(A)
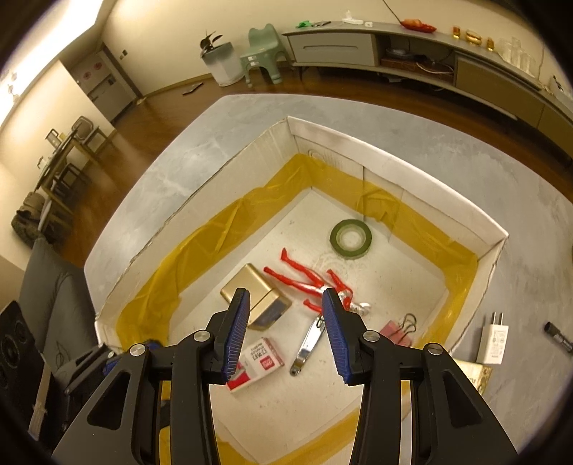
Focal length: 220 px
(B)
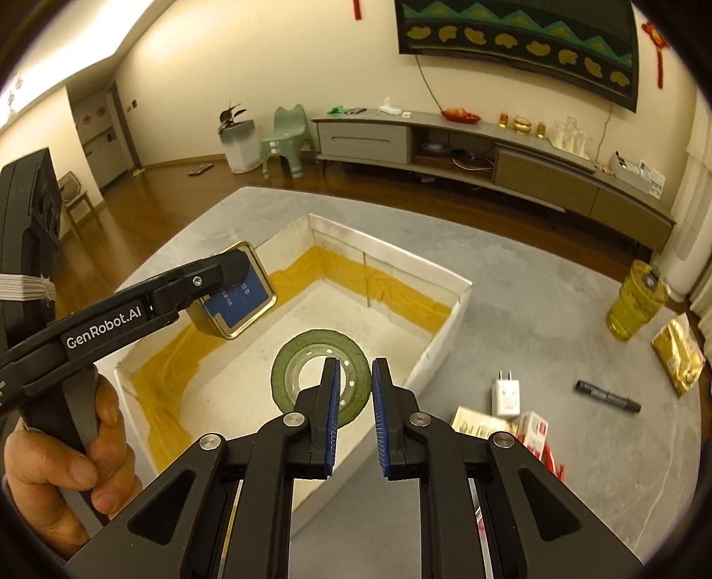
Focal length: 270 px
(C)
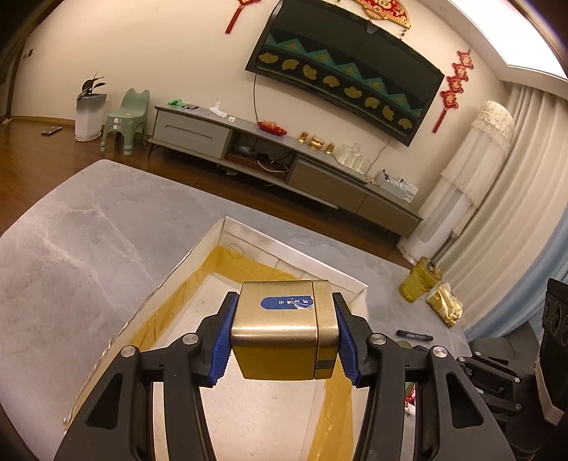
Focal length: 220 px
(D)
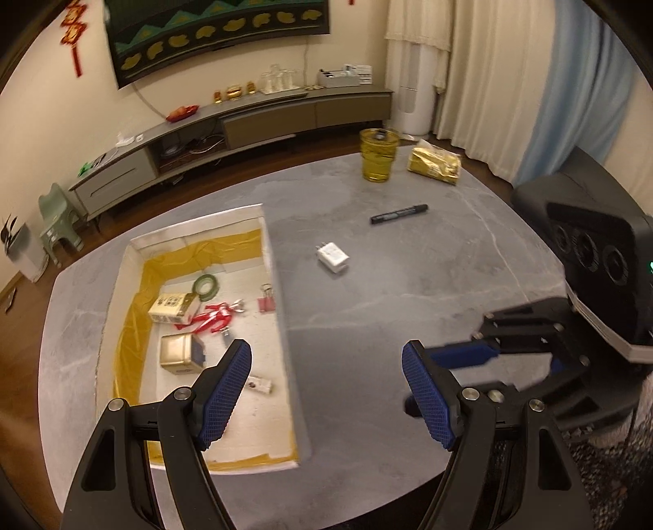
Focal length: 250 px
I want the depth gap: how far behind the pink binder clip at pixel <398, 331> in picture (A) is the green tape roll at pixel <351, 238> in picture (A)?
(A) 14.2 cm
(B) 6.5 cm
(B)
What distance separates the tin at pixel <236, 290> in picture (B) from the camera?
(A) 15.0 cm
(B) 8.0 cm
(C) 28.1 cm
(A)
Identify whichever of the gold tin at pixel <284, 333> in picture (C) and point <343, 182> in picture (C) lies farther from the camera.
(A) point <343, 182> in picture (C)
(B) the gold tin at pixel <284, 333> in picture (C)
(A)
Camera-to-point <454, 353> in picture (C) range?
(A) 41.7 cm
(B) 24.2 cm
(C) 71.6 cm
(A)
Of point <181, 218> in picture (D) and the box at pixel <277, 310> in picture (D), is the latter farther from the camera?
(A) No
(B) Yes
(A)
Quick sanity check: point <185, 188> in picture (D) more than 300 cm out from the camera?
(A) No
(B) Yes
(A)
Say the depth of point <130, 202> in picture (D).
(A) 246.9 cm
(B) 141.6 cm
(B)
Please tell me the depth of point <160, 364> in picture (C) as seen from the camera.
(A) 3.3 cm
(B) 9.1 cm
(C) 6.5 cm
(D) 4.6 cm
(C)
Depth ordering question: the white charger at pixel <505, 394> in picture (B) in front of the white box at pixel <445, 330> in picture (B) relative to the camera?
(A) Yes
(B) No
(B)
